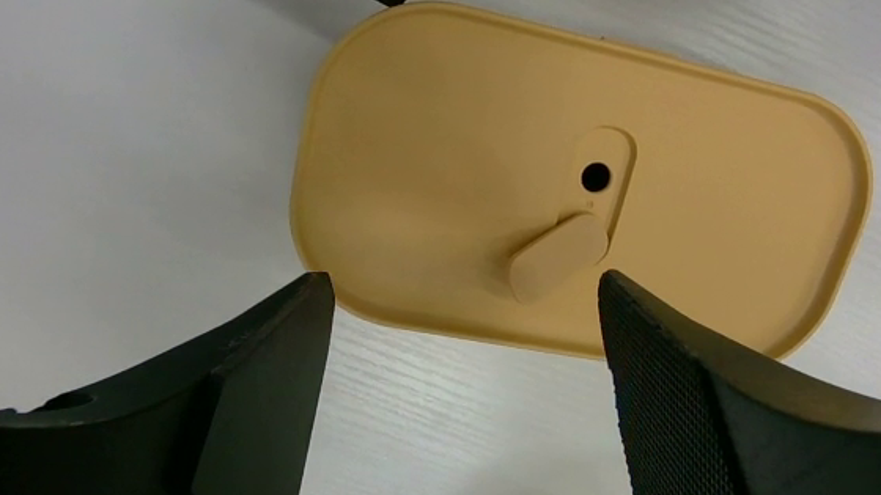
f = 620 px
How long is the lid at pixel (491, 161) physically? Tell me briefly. That's around 7.4 inches.
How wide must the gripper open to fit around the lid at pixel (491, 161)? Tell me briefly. Around 4.1 inches, I'd say.
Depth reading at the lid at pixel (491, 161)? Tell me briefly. 7.7 inches.
